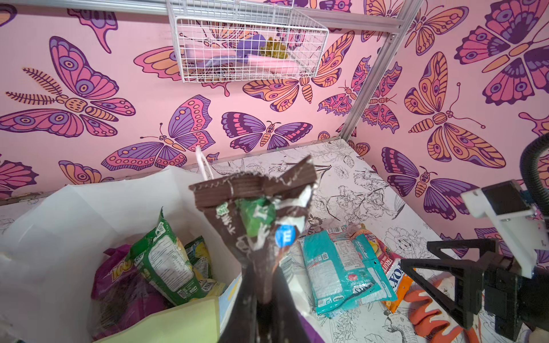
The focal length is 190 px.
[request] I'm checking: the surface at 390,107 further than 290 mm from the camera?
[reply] Yep.
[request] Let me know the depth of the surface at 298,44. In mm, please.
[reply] 544
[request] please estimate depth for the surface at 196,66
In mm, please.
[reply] 325
